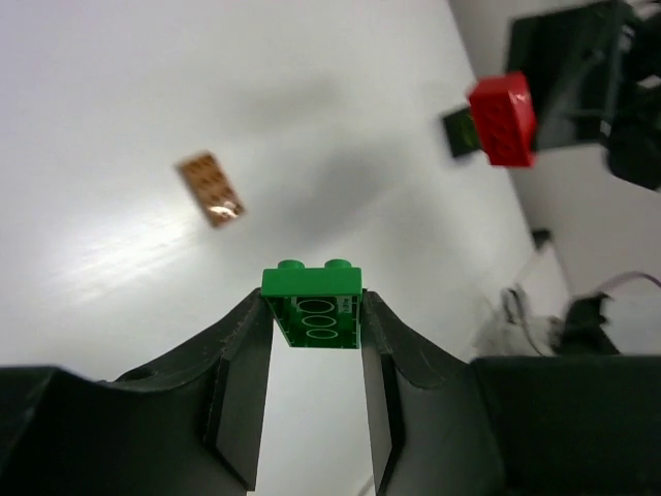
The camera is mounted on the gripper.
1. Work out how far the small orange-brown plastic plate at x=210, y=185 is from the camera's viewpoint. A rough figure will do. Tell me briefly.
It's roughly 0.36 metres from the lens.
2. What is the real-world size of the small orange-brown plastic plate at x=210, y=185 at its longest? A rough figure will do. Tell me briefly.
That's around 0.06 metres.
